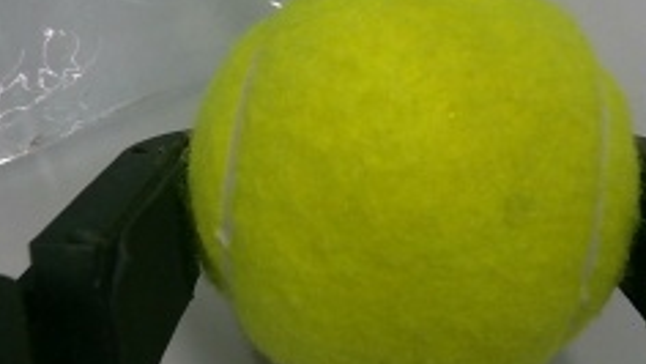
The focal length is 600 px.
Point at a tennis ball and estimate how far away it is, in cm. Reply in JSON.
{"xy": [411, 151], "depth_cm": 5.4}
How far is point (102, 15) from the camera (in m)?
0.14
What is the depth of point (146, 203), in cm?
7.2
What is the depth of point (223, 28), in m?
0.14
